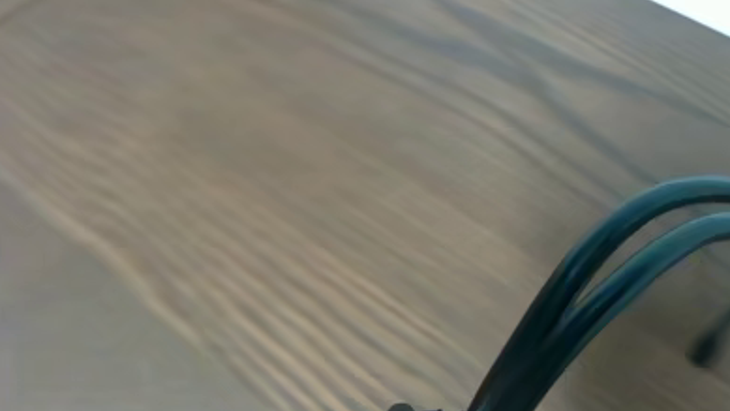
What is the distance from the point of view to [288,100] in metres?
0.406

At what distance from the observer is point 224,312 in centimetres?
34.3

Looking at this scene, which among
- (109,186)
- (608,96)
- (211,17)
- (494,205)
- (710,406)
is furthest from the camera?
(211,17)

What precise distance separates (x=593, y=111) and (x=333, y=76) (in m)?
0.170

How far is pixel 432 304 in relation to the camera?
32.5cm

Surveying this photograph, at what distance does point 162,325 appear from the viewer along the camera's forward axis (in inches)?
13.59

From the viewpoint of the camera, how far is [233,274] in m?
0.353

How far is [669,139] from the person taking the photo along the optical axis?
34.9 centimetres

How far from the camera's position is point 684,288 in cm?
30.5

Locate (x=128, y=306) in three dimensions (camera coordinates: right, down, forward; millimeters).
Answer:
(-128, 56, 353)

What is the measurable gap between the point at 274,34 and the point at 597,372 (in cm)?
30.5

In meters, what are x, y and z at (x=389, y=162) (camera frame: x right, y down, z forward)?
(0.016, -0.026, 0.372)

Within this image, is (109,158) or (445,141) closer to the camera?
(445,141)

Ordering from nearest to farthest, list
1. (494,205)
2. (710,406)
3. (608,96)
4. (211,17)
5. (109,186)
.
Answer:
(710,406)
(494,205)
(608,96)
(109,186)
(211,17)

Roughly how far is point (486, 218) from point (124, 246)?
0.209m

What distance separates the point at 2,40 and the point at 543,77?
378mm

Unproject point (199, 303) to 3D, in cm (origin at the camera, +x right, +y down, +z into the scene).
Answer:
(-8.9, 5.4, 34.8)

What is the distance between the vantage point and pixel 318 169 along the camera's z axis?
377mm

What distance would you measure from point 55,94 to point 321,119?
18.3 centimetres

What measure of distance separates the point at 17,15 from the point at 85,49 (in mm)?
68

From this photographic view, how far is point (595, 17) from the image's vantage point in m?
0.402

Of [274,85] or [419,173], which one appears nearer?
[419,173]

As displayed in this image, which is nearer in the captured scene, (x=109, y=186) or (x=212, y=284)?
(x=212, y=284)
